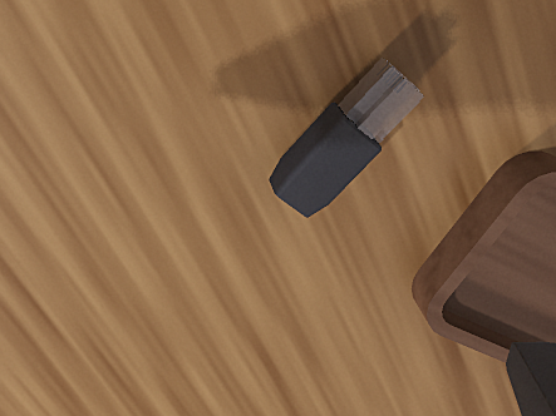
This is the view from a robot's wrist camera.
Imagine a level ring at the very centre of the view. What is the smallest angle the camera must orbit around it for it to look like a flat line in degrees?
58 deg
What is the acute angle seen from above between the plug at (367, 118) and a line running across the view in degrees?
47 deg
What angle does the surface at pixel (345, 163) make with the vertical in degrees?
90 deg
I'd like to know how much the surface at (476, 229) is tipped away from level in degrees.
89 deg
